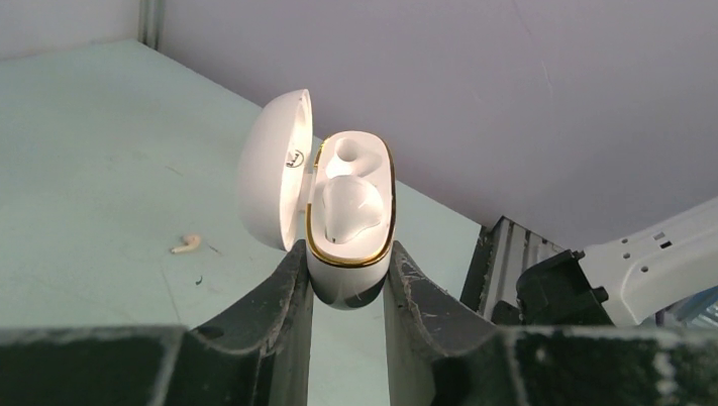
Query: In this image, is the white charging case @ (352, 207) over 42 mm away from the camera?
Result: yes
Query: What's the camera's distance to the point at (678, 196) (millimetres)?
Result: 618 mm
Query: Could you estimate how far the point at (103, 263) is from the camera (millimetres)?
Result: 410 mm
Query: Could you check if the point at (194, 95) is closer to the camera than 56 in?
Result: yes
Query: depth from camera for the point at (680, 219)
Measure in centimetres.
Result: 36.2 cm
